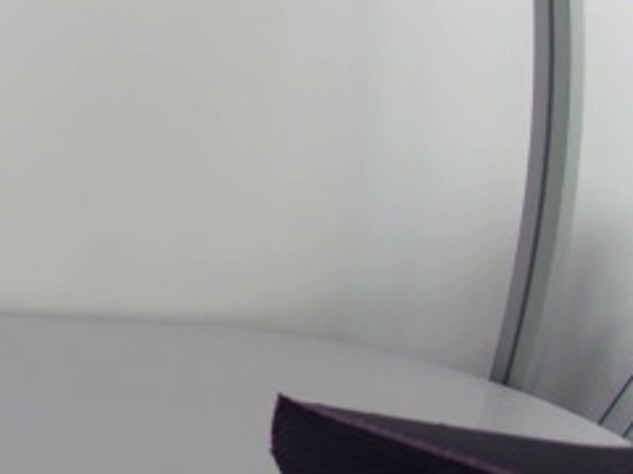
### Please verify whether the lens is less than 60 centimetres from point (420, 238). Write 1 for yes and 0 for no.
0

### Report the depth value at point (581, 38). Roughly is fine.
67 centimetres

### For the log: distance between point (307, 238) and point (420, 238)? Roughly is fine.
19 centimetres

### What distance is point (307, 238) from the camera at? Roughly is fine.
85 centimetres

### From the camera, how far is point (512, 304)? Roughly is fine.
75 centimetres

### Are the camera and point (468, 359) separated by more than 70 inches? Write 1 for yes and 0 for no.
0

